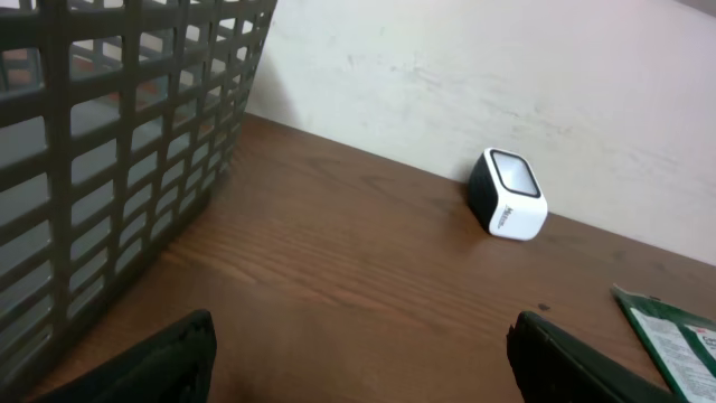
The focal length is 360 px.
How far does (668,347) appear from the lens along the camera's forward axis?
0.408m

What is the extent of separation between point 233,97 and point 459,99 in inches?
15.39

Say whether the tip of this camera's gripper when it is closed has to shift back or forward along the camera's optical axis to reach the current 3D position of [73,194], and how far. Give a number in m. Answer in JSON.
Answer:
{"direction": "forward", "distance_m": 0.054}

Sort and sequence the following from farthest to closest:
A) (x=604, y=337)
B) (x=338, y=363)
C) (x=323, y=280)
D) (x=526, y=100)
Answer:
(x=526, y=100) > (x=604, y=337) > (x=323, y=280) > (x=338, y=363)

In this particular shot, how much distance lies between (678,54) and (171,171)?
0.684 metres

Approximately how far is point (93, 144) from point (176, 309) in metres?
0.160

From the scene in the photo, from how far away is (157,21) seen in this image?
0.506ft

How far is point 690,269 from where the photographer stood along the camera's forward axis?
66.3cm

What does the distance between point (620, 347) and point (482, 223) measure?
0.706 feet

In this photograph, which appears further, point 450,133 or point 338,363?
point 450,133

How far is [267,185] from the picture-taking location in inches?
17.53

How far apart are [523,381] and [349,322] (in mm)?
235

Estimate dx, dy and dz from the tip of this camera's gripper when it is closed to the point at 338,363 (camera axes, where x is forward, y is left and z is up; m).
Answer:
(0.180, 0.016, -0.088)

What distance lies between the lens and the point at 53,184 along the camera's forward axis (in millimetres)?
136

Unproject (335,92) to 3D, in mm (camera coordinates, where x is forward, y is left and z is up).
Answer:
(582, 41, 176)

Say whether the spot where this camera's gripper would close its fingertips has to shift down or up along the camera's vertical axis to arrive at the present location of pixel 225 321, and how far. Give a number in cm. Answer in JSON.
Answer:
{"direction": "down", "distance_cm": 5.6}

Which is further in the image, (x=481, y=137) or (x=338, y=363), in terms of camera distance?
(x=481, y=137)

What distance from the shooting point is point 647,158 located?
0.608 metres

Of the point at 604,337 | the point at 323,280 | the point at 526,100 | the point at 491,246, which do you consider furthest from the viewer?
the point at 526,100

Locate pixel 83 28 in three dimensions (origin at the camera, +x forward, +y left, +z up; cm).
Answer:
(11.8, 9.1, 5.7)

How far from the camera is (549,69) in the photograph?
547 mm

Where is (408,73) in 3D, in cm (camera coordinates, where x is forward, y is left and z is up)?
(56.1, -7.4, 20.0)

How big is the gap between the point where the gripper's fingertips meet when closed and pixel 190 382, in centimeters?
4.1

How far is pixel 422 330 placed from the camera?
32.9cm

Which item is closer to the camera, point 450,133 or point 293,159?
point 293,159

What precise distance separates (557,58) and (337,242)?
0.435 m

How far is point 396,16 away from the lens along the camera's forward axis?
1.712 feet
